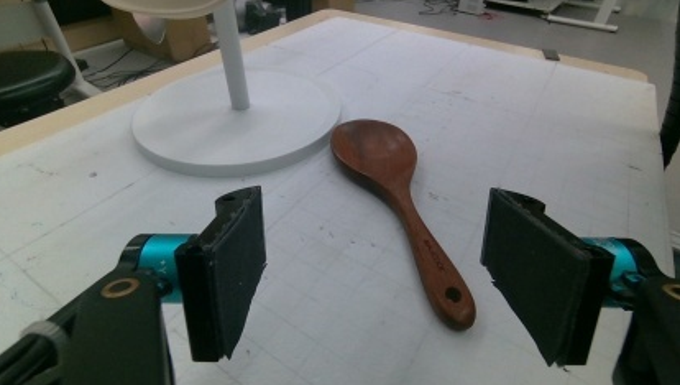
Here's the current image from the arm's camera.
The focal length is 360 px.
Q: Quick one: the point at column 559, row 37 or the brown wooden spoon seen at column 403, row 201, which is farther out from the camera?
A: It's the point at column 559, row 37.
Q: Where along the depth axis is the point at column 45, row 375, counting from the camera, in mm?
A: Maybe 56 mm.
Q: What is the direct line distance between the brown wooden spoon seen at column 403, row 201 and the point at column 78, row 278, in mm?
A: Just about 219 mm.
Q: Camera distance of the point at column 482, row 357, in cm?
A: Somewhere near 19.0 cm.
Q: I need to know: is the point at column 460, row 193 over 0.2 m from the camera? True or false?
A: True
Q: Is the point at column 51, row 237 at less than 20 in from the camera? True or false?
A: True
